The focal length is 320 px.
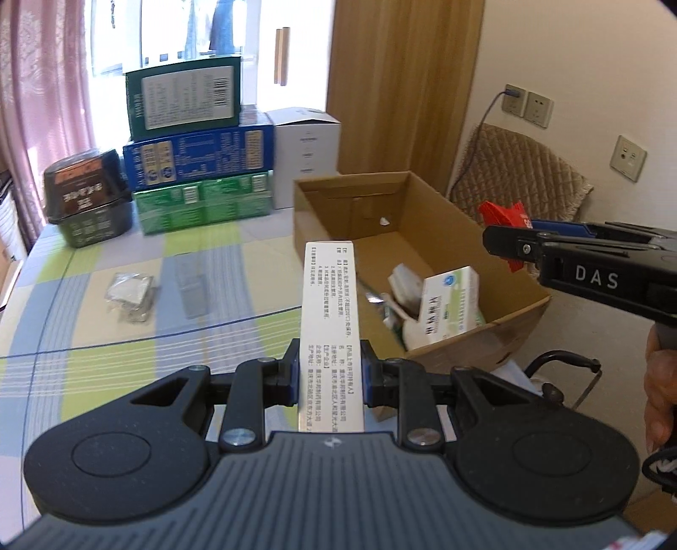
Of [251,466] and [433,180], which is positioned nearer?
[251,466]

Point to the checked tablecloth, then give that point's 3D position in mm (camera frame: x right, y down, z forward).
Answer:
(106, 330), at (-322, 85, 358)

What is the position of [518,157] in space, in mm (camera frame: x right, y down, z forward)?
(496, -302, 698)

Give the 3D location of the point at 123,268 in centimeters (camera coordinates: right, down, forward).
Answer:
(-35.9, -0.3, 45.6)

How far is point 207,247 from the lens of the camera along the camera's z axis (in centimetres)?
52.0

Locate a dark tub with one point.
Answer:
[89,199]

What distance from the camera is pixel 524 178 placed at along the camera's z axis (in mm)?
695

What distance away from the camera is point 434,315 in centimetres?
36.9

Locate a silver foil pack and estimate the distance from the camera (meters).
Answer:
(129, 294), 0.373 meters

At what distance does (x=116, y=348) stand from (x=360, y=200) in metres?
0.438

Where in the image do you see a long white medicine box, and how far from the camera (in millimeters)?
(330, 322), 132 millimeters

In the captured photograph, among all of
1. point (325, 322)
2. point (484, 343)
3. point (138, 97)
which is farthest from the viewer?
point (138, 97)

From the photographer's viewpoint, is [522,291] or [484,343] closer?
[484,343]

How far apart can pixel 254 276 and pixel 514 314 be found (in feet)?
1.197

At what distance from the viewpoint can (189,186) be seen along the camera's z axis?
50.5cm

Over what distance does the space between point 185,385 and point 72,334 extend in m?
0.432

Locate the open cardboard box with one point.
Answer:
(322, 224)

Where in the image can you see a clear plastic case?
(193,288)

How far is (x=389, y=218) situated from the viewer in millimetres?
569

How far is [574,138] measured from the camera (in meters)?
0.561

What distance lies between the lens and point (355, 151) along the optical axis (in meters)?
0.817

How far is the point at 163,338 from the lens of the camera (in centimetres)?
36.9

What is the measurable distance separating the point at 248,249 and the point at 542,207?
0.692 meters
